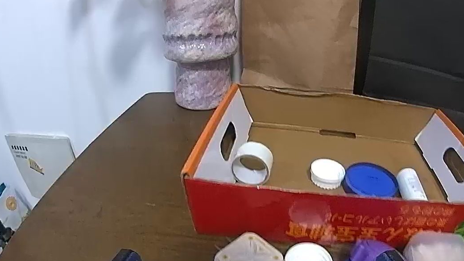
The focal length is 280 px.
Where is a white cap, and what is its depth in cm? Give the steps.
Location: (327, 174)
Edges: (309, 174), (345, 174)
Size in pixels = 345 − 309 = 36 px
Real size ≈ 4.2 cm
Distance from the camera = focal length × real size / size in pixels = 280 × 4.2 / 36 = 32.7 cm
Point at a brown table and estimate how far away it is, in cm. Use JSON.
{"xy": [90, 209], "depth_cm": 27.1}
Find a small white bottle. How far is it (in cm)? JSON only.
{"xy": [411, 184], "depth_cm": 27.8}
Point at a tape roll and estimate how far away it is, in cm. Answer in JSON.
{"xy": [253, 168], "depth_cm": 30.6}
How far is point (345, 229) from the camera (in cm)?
22.4
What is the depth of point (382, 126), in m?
0.393
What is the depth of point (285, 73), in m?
0.453
